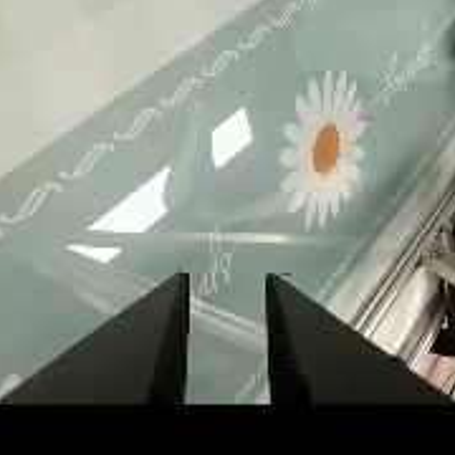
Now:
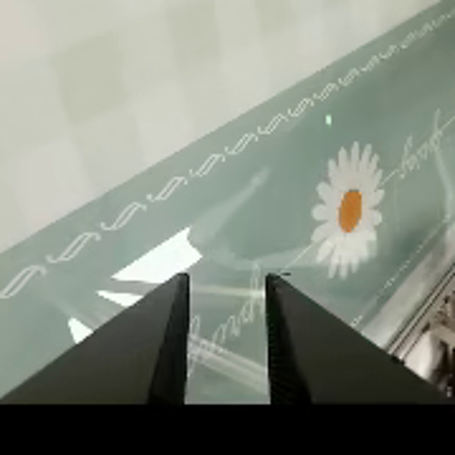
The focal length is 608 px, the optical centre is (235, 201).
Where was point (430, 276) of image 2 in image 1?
[423, 207]
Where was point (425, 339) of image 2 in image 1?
[420, 273]
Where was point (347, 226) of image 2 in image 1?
[324, 167]
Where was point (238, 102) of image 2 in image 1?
[174, 40]
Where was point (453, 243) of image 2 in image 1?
[447, 168]
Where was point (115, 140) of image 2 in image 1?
[8, 108]
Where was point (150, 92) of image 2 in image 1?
[49, 41]
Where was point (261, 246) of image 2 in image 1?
[221, 206]
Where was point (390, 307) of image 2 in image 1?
[379, 245]
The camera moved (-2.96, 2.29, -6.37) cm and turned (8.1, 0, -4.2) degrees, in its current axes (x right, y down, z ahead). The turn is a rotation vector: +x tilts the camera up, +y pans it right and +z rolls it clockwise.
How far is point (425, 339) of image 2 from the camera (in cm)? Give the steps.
Same point in image 1: (420, 273)
Lens distortion: small
Corrected for the turn = (420, 273) rotated by (-8.1, 0, 4.2) degrees = (416, 376)
Shift in y = 376 - 339 = 37 px
Pixels from centre = 376 - 201 = 175 px
Depth = (focal length * move down - pixels from centre * move ahead) / shift = (608 * 2.29 - 175 * (-6.37)) / 37 = (1392.32 - (-1114.75)) / 37 = 2507.07 / 37 = 67.8 cm
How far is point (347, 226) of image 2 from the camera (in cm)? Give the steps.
Same point in image 1: (324, 167)
Lens distortion: small
Corrected for the turn = (324, 167) rotated by (-8.1, 0, 4.2) degrees = (323, 260)
Shift in y = 260 - 226 = 34 px
Pixels from centre = 260 - 201 = 59 px
Depth = (focal length * move down - pixels from centre * move ahead) / shift = (608 * 2.29 - 59 * (-6.37)) / 34 = (1392.32 - (-375.83)) / 34 = 1768.15 / 34 = 52.0 cm
